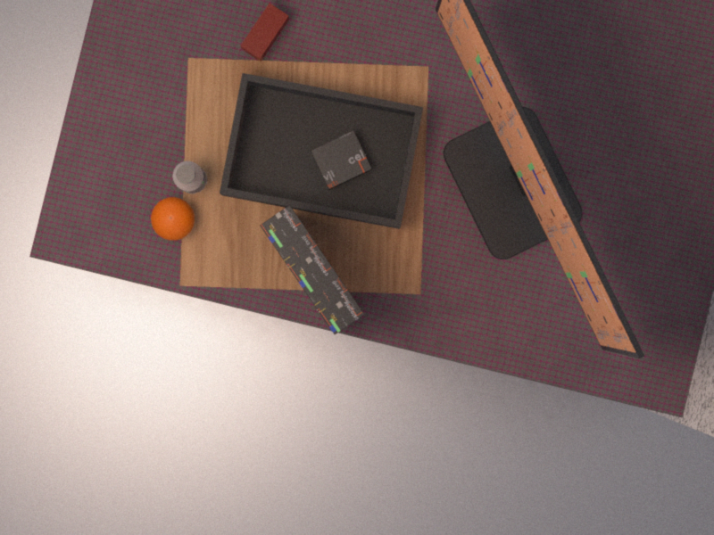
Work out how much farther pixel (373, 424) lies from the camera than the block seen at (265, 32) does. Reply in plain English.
0.65 meters more distance.
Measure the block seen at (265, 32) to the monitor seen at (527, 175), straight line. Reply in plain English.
They're about 0.54 meters apart.
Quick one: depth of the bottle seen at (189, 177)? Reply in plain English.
Around 2.93 meters.
